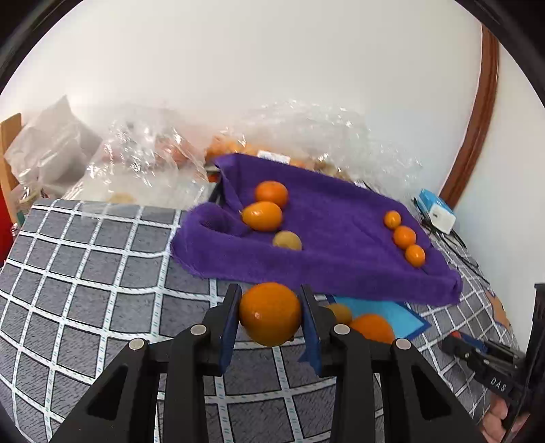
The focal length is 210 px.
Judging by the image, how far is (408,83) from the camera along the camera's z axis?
332 mm

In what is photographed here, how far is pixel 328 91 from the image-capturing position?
0.361 m

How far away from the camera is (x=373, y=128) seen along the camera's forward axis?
1.371 ft

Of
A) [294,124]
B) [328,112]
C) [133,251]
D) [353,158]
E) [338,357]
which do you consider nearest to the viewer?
[338,357]

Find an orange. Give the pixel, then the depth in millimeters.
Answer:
(269, 313), 92 millimeters

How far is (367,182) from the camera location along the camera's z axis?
369 millimetres

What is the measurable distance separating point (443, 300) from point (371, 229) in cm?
15.4

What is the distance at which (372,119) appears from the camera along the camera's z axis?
0.403 meters

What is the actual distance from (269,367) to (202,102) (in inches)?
17.86

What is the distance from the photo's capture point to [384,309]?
0.603ft

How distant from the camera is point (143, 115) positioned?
0.240 m

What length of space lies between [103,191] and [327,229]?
28.4cm

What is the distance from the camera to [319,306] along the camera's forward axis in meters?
0.093

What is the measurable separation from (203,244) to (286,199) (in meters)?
0.135

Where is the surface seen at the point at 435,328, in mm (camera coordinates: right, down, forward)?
(199, 110, 173)

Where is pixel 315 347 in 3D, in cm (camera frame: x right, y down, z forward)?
(1.8, 4.3, 7.1)

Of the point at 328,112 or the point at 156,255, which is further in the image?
the point at 328,112

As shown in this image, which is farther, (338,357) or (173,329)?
(173,329)
